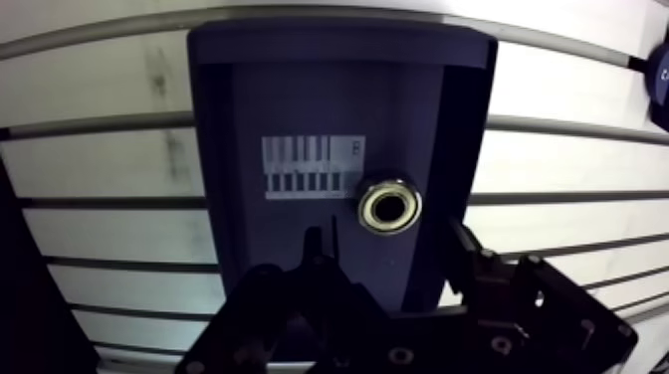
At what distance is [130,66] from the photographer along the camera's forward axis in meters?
0.163

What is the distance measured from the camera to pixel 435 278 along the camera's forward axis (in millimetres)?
219

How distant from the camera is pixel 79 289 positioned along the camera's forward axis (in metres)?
0.241

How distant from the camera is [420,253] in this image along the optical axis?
8.80 inches

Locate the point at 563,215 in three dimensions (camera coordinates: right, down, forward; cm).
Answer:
(17.3, 1.7, 23.1)

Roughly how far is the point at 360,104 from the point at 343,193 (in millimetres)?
49

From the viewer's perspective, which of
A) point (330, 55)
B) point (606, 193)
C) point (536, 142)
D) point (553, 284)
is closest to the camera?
point (553, 284)

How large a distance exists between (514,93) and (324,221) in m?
0.127

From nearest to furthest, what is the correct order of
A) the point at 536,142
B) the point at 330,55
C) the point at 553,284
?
the point at 553,284
the point at 330,55
the point at 536,142

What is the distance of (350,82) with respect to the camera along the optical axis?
0.170 meters

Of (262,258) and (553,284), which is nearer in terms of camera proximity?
(553,284)

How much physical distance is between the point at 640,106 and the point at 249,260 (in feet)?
0.918

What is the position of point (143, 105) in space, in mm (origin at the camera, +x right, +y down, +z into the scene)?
(-88, -43, 174)

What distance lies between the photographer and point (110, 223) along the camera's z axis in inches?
8.30

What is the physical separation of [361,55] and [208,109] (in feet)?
0.215

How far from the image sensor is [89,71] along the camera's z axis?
0.529 feet

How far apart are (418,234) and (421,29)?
0.122m

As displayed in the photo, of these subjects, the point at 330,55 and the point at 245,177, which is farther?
the point at 245,177

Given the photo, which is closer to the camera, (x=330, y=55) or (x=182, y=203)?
(x=330, y=55)

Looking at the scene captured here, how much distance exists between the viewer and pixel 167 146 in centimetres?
18.8

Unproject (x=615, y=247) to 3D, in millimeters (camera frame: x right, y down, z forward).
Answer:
(259, 49, 259)

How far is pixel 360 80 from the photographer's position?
16.9cm

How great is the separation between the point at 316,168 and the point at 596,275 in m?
0.278
